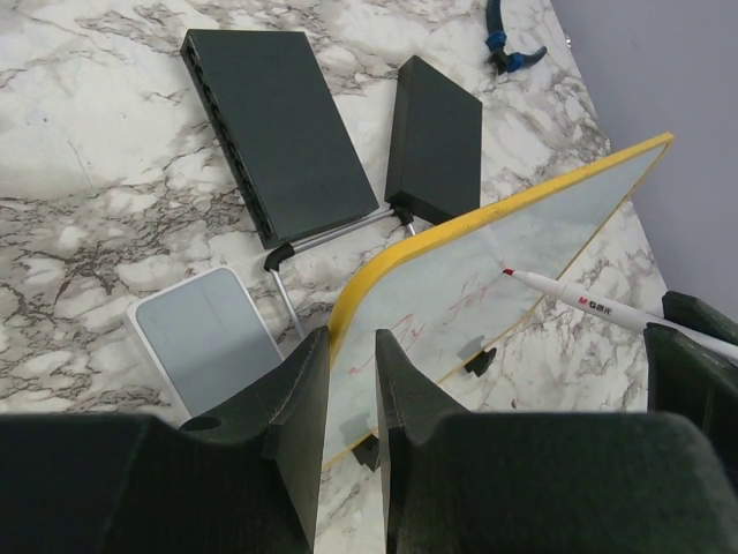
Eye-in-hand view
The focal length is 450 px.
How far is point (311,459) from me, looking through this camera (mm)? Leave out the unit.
110

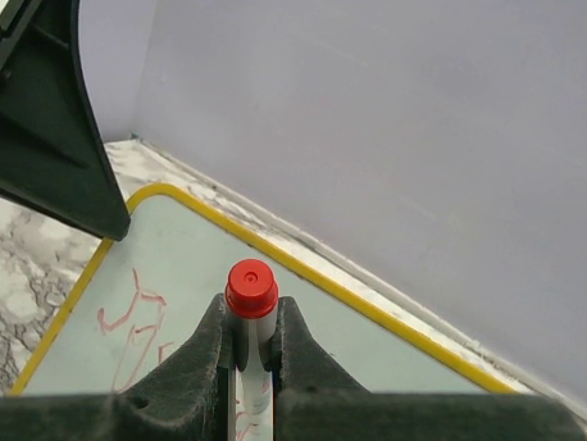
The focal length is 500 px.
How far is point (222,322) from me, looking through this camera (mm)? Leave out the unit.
113

